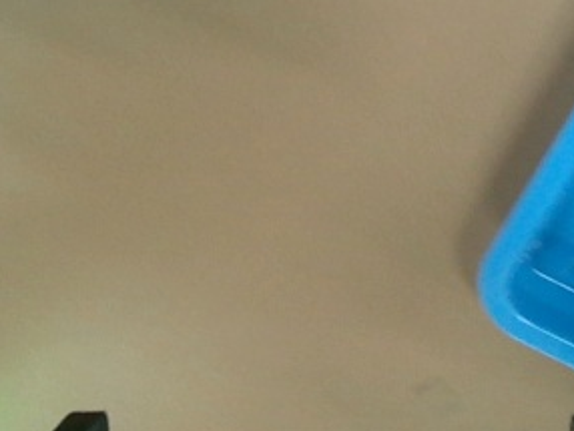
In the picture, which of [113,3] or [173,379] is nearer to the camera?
[113,3]

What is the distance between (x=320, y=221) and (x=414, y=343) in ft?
0.30

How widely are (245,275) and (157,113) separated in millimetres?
105

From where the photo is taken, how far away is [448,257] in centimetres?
40.9

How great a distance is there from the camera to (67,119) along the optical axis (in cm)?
44.1

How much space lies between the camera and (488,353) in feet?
1.41

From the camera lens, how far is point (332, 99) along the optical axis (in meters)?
0.39

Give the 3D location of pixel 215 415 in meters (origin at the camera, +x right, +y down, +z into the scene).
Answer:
(-0.043, 0.126, 0.512)

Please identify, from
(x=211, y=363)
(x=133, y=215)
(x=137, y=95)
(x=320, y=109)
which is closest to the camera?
(x=320, y=109)

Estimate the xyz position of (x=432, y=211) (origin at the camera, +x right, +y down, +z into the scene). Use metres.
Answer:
(0.076, -0.002, 0.399)

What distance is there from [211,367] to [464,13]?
0.27m

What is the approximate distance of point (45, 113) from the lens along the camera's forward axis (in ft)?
1.45

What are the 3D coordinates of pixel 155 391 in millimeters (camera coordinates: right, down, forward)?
(-82, 111, 517)

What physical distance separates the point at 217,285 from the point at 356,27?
177 millimetres

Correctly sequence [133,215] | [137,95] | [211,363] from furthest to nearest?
[211,363] → [133,215] → [137,95]

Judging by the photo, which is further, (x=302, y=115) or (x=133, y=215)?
(x=133, y=215)

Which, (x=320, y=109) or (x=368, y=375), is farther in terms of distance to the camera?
(x=368, y=375)

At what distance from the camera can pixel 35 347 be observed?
1.738 ft

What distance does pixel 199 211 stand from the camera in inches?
17.43

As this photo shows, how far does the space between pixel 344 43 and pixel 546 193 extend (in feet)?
0.39

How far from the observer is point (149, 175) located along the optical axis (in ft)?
1.45

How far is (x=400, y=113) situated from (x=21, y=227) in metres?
0.24

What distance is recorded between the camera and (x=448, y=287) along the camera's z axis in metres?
0.42
